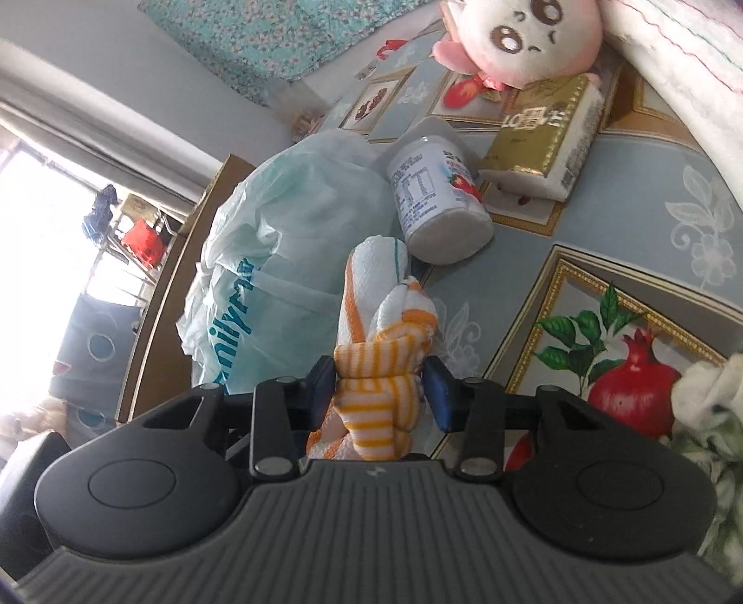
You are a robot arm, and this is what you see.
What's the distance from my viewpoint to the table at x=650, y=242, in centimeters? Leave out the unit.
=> 11.4
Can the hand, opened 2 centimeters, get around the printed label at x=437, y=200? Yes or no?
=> no
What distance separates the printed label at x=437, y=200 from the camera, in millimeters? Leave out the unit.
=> 173
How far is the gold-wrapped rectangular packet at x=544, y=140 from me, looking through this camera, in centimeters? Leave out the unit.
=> 15.3
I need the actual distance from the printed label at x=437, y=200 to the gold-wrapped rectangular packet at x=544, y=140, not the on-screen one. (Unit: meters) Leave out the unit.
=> 0.067
